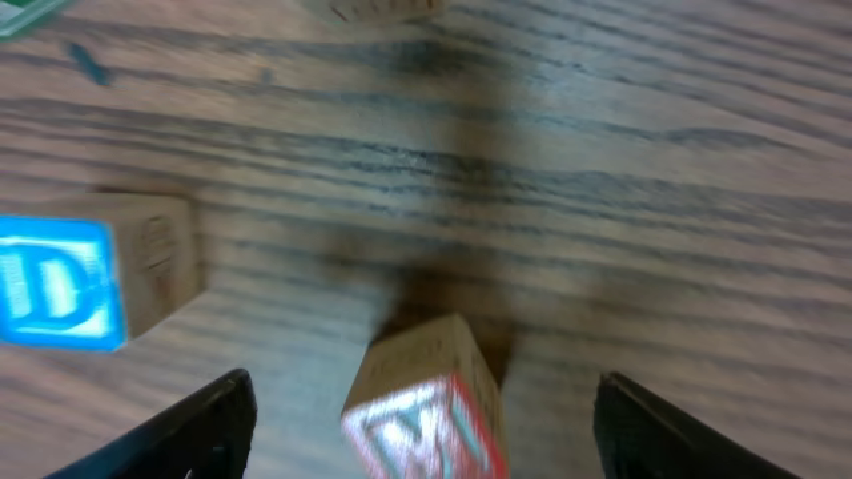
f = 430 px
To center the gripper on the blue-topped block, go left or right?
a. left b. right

a.

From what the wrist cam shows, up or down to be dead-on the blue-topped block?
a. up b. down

a.

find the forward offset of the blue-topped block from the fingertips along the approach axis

0.6 centimeters.

